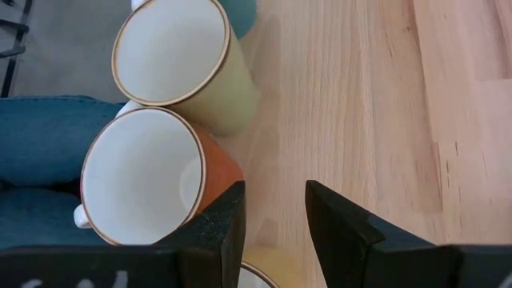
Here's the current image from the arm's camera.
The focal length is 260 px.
Question: from the fingertips to the yellow-dotted mug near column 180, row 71, what's the x, y, z offset in cm? axes are x right, y down, z forward.
Answer: -6.4, -7.1, 7.6

Question: Vector, fingertips to the handle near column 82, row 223, camera axes x right, y down, z forward, cm.
Answer: -13.3, 3.7, 7.3

